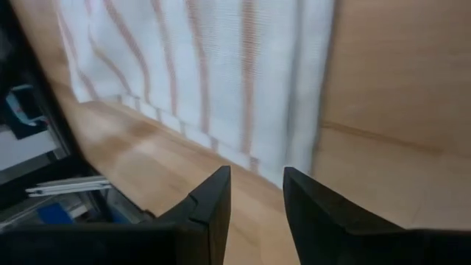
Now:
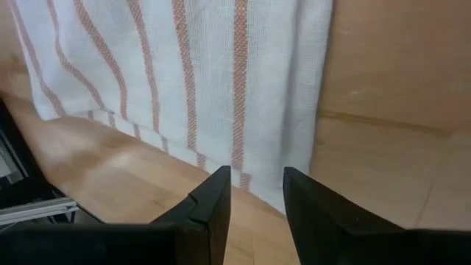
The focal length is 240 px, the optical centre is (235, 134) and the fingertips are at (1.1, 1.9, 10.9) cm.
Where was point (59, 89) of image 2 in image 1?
[92, 73]
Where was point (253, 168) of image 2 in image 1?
[261, 153]
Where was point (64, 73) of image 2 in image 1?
[95, 58]
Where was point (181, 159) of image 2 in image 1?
[196, 141]
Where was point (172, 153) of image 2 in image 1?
[189, 136]
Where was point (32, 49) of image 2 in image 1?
[70, 37]
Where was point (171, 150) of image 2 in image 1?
[187, 133]
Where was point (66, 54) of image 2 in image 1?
[96, 41]
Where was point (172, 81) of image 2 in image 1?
[187, 68]
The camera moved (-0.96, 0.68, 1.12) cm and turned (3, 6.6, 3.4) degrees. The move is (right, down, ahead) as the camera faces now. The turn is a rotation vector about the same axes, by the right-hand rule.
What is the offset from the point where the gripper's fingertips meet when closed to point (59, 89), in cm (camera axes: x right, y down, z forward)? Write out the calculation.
In image 1: (92, 73)
Lens distortion: small
Without the rotation = (92, 73) rotated by (-3, -6.6, -3.4) degrees = (50, 92)
Disparity in x = 50 - 59 = -9 px, too small to triangulate
Estimated depth ~ 19.1 cm
Right of the camera ~ -14.3 cm
Down from the camera ~ -3.6 cm
From the fingertips = (right, down, depth) - fingertips = (-14.3, -3.6, 19.1) - (1.1, 1.9, 10.9) = (-15.4, -5.5, 8.2) cm
Is that point where the fingertips would close? no
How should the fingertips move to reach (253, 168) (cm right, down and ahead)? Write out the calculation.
In image 1: (261, 153)
Lens distortion: small
Without the rotation = (261, 153) rotated by (-3, -6.6, -3.4) degrees = (235, 165)
Disparity in x = 235 - 253 = -18 px
Pixels from centre = 235 - 235 = 0 px
Depth = (focal length * move right - pixels from centre * move ahead) / disparity = (240 * (-0.96) - 0 * 1.12) / (-18) = (-230.4 - 0) / (-18) = -230.4 / (-18) = 12.8 cm
Right of the camera = (x - centre x) * depth / focal length = (253 - 235) * 12.8 / 240 = 1.0 cm
Down from the camera = (y - centre y) * depth / focal length = (168 - 134) * 12.8 / 240 = 1.8 cm
From the fingertips = (right, down, depth) - fingertips = (1.0, 1.8, 12.8) - (1.1, 1.9, 10.9) = (-0.1, -0.1, 1.9) cm
Is that point where the fingertips would close? no
